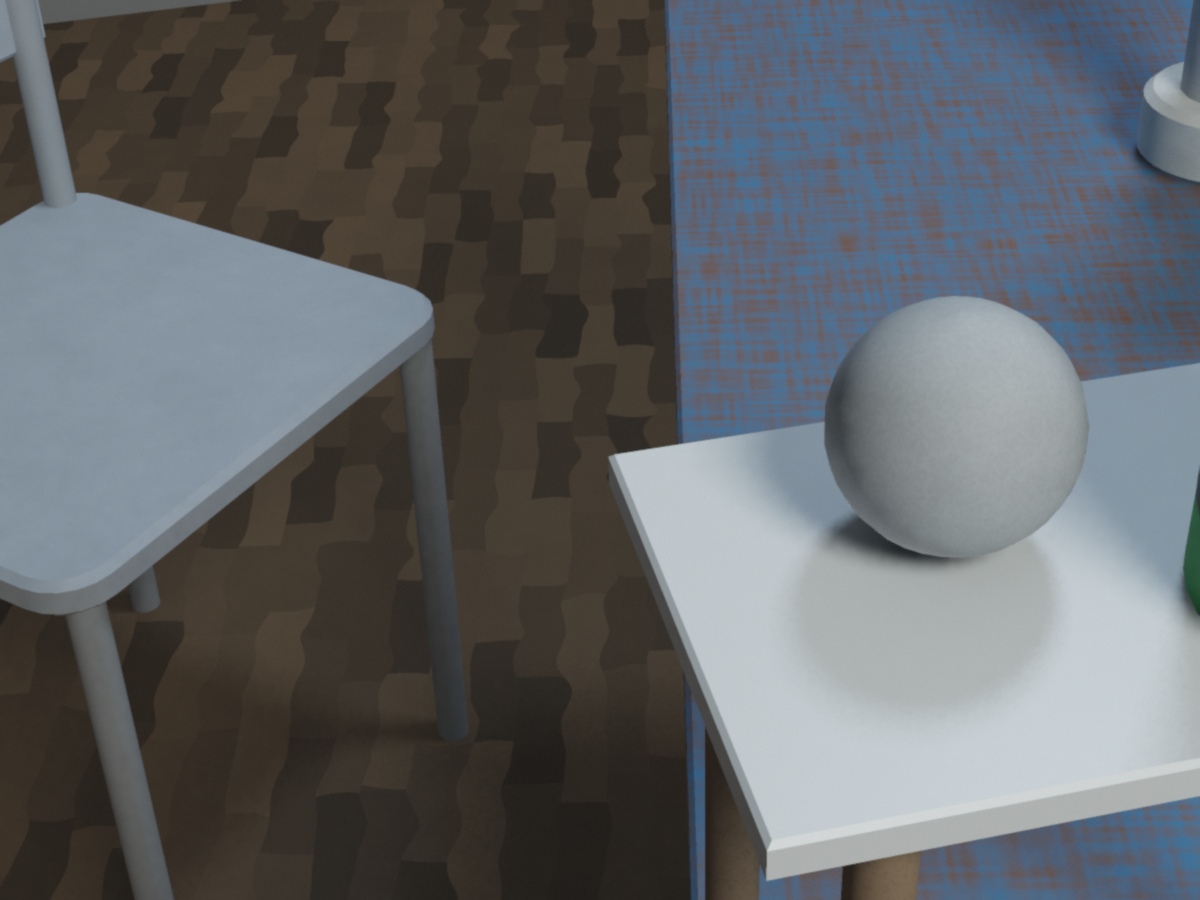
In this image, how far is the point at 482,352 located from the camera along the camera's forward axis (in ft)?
7.750

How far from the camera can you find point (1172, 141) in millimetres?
932

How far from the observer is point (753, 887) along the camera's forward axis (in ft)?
1.343

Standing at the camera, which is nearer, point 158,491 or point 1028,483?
point 1028,483

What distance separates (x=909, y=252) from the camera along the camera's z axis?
0.894m

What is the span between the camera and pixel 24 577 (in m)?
1.289

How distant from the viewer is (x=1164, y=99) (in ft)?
3.071

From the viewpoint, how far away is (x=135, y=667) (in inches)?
75.18

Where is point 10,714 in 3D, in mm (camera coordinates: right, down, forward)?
(-560, 251, 1860)

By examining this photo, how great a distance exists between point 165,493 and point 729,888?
101.1cm

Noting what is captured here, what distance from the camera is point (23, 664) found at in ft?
6.294

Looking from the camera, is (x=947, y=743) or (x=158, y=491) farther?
(x=158, y=491)

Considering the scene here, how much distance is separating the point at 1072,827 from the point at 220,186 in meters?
2.296

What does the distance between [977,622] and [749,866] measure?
0.366 ft

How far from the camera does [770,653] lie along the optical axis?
31.0 centimetres

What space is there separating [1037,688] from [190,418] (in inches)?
47.05

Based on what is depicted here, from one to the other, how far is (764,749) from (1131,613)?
68 millimetres

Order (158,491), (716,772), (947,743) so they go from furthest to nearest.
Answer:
(158,491)
(716,772)
(947,743)

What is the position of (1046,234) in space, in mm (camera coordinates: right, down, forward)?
(206, -100, 903)

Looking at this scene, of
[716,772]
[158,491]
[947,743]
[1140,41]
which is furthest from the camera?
[158,491]

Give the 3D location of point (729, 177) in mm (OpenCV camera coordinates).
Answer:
(64, -134, 959)

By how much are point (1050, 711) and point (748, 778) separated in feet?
0.158
